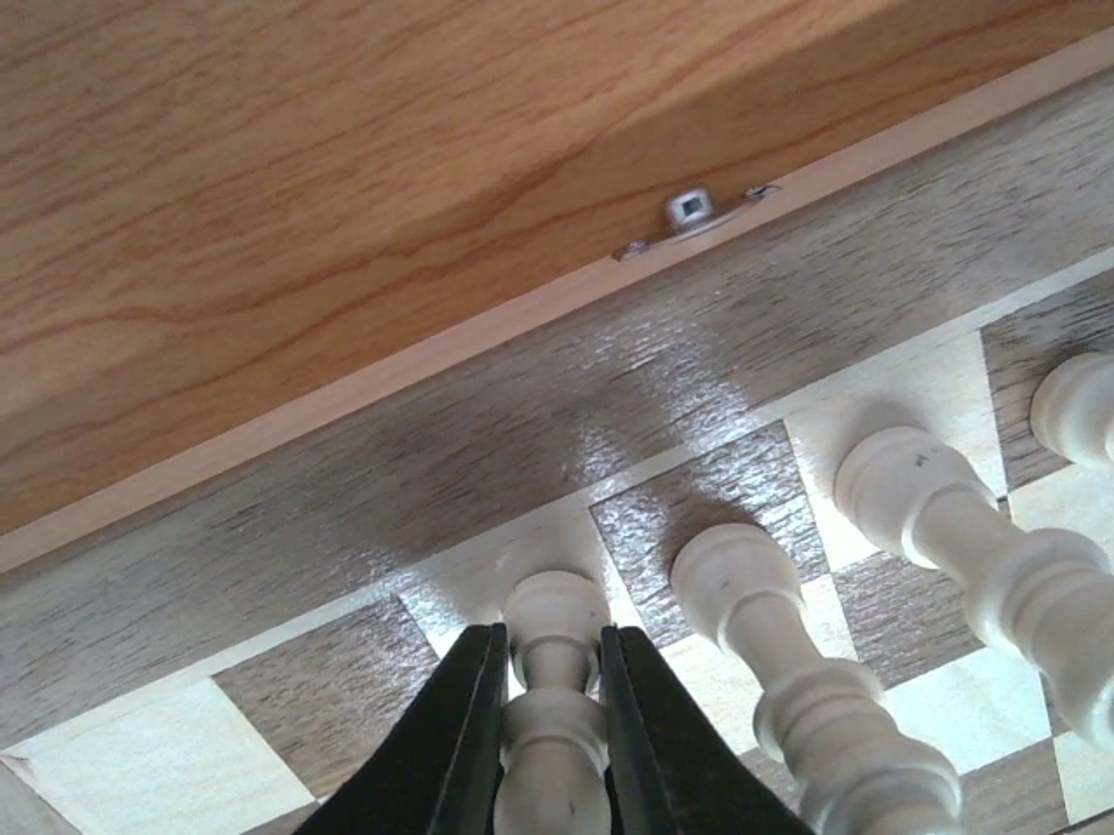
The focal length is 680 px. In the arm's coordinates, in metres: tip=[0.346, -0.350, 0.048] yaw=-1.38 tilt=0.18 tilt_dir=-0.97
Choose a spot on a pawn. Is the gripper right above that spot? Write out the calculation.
Pawn: at (872, 781)
Where the gripper would land: (555, 666)
Gap right in the image ~ 0.024 m
Gap up in the image ~ 0.013 m, ignoring height (the point only appears below the landing spot because of the viewpoint)
Image right, in the arm's axes = (cos(yaw), sin(yaw)) = (cos(-1.38), sin(-1.38)) = (0.190, -0.982)
Image up, in the arm's axes = (-sin(yaw), cos(yaw)) = (0.982, 0.190)
Move = gap right * image right + gap up * image up = 0.024 * (0.190, -0.982) + 0.013 * (0.982, 0.190) = (0.017, -0.021) m
Goal = tip + move = (0.346, -0.350) + (0.017, -0.021) = (0.363, -0.371) m
Length of the move = sqrt(0.017**2 + (-0.021)**2) = 0.027 m
Lined up (within 0.02 m)? 0.027 >= 0.02, so no
